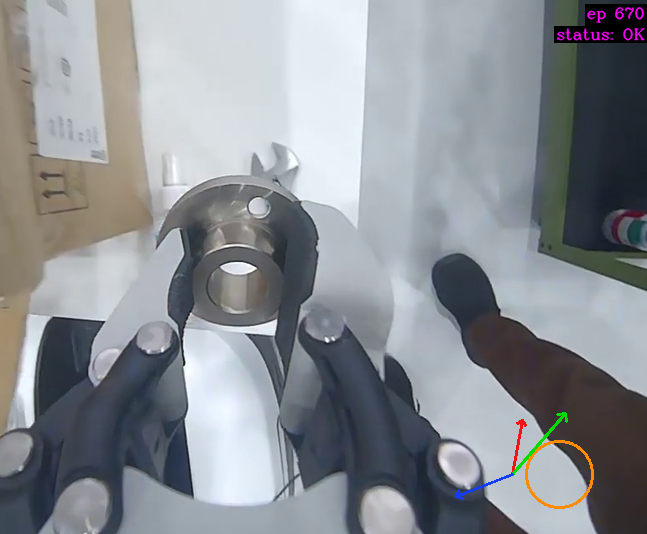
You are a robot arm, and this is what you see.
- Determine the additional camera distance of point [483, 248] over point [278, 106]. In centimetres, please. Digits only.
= 62.2
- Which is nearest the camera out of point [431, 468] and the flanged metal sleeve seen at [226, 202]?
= point [431, 468]
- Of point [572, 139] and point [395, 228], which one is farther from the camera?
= point [395, 228]
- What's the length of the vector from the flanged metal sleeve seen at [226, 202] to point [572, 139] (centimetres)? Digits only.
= 83.3
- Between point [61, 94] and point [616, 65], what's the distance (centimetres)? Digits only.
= 90.4
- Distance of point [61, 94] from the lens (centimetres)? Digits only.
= 20.2
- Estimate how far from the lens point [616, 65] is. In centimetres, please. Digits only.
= 75.1
